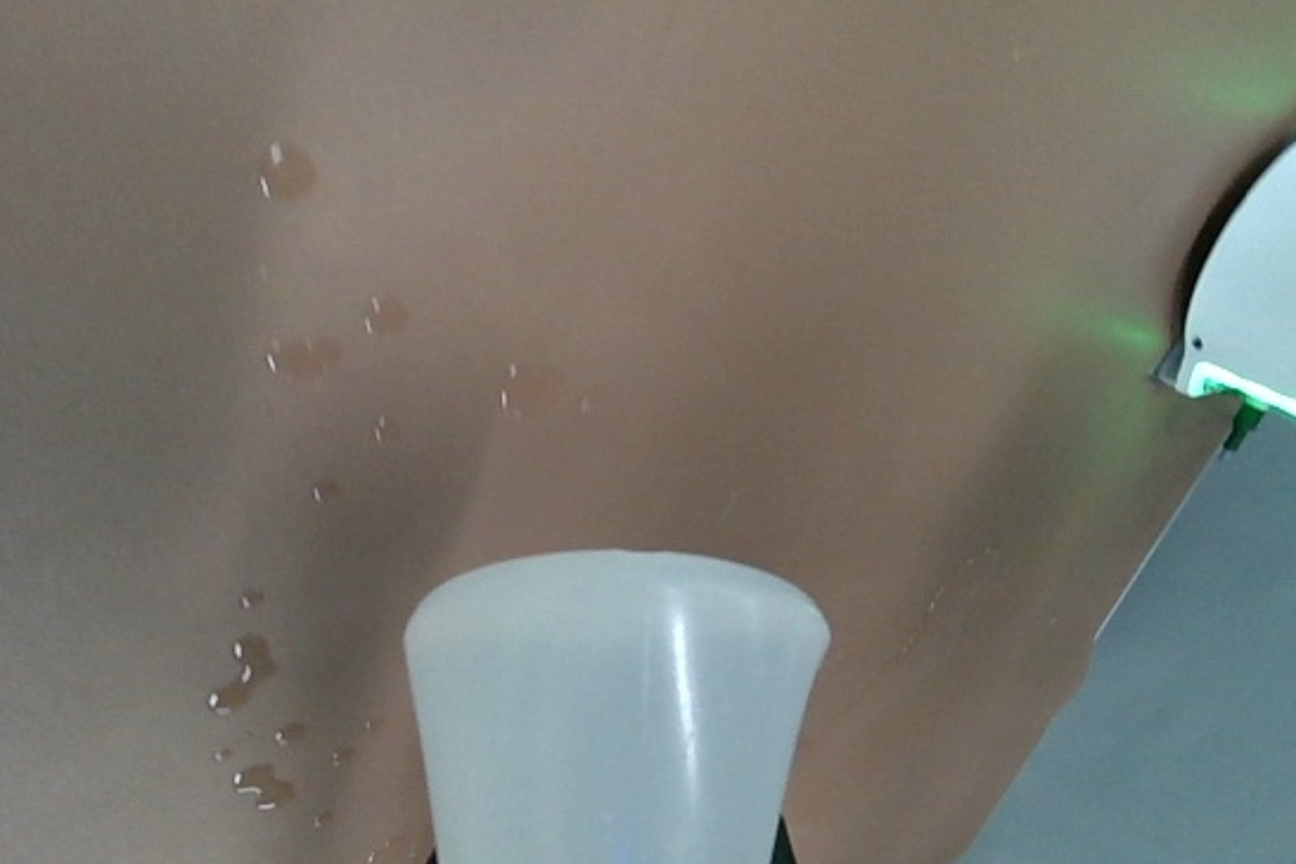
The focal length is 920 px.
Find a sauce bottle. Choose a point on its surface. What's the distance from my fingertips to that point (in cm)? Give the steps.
Where the fingertips would meet: pixel (618, 853), depth ≈ 16.4 cm
Sauce bottle: pixel (614, 775), depth ≈ 12.7 cm
Forward = object depth − fingertip depth = 12.7 − 16.4 = -3.7 cm
Right of the fingertips ≈ 0.2 cm
Down from the fingertips ≈ -2.4 cm
Total distance = √(forward² + right² + down²) = √((-3.7)² + 0.2² + (-2.4)²) = 4.4 cm
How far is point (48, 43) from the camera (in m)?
0.191
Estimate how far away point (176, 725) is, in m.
0.305
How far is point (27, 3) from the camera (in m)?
0.186
